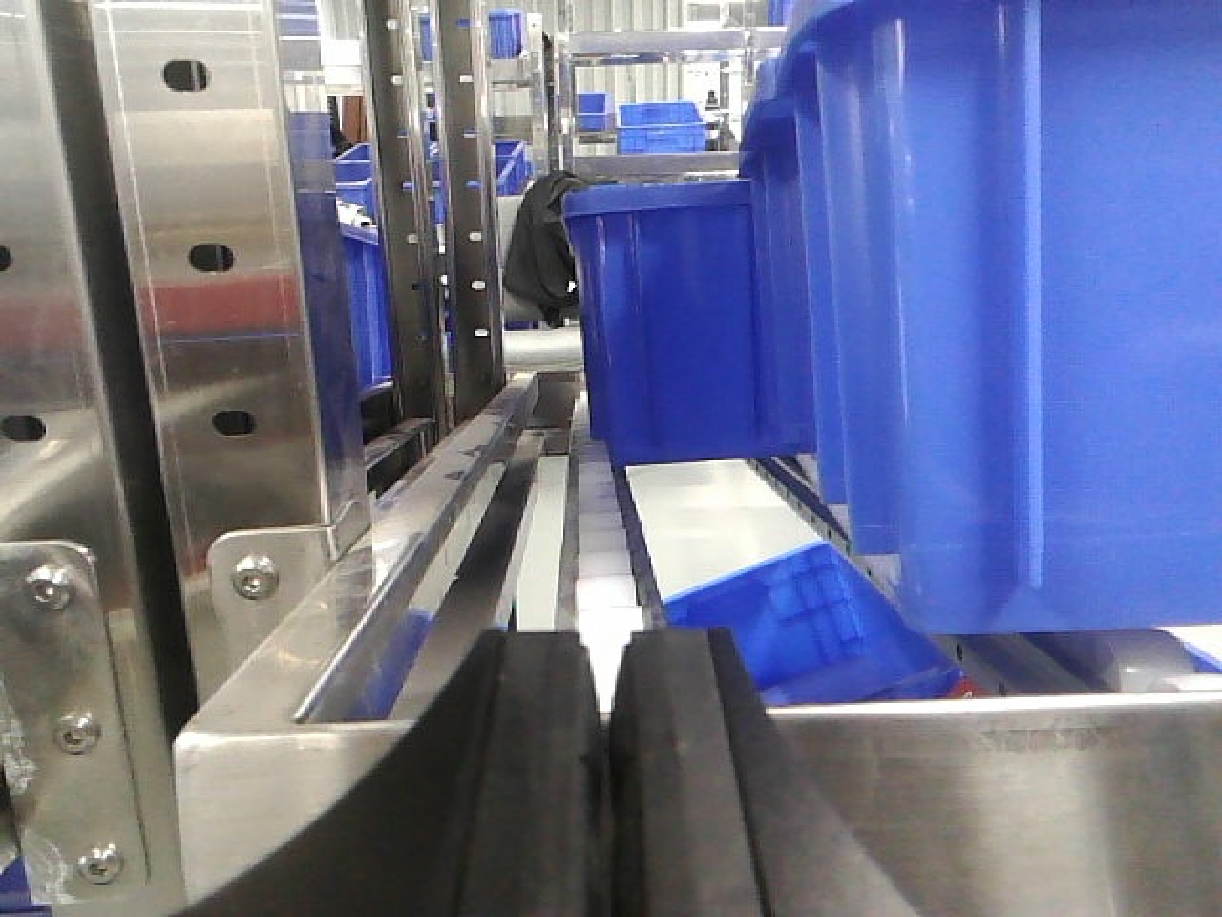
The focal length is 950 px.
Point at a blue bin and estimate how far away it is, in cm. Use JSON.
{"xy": [697, 373], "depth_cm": 59.0}
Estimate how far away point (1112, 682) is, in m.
0.25
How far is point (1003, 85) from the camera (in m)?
0.23
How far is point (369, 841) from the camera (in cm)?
7.1
